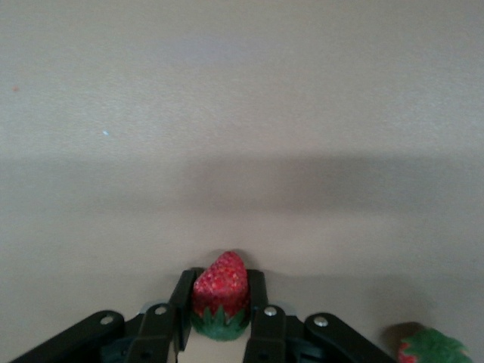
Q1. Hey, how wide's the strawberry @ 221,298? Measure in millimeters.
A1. About 27 mm across.

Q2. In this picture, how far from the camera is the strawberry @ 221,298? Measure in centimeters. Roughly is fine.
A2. Its depth is about 13 cm.

